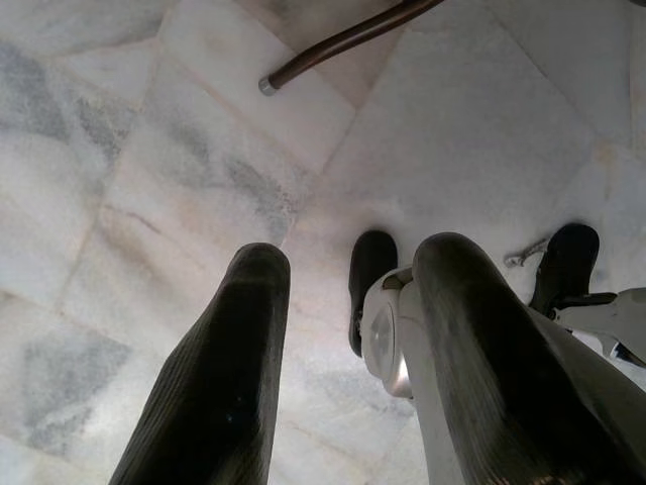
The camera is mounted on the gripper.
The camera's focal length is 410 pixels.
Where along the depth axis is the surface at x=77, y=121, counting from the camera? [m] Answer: 0.622
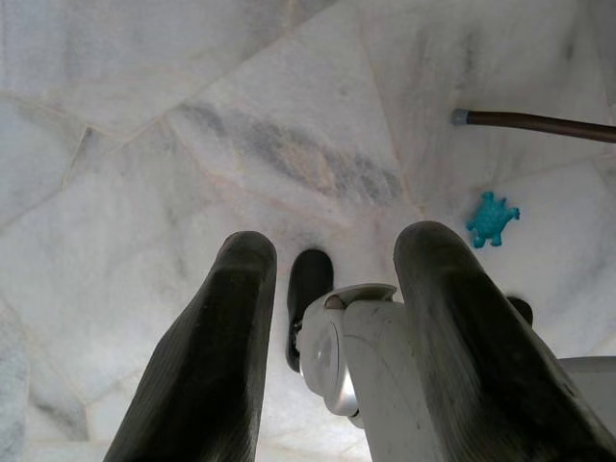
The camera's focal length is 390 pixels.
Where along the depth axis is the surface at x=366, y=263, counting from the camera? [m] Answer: 0.643
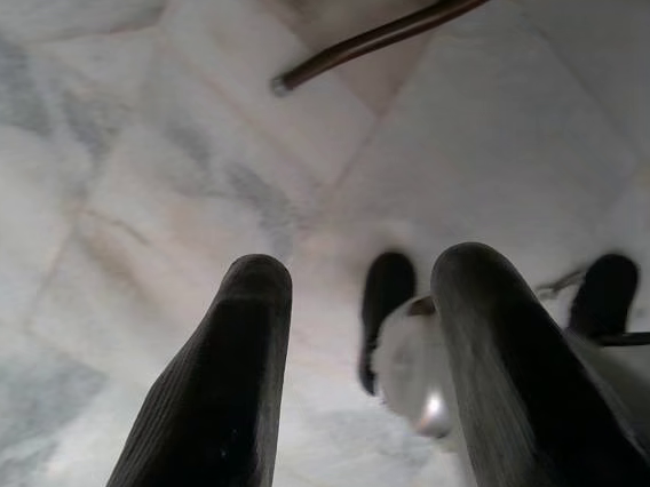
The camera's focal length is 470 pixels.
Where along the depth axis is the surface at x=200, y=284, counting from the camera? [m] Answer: 0.646
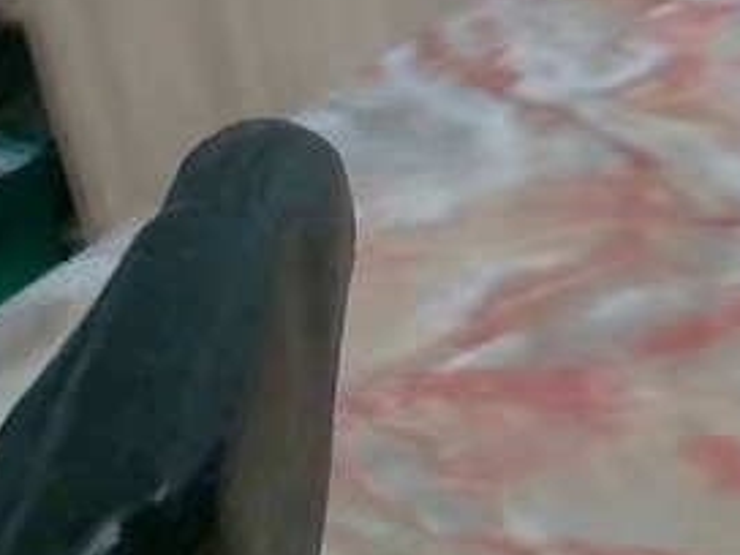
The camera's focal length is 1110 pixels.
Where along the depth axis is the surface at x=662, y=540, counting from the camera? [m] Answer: 0.269
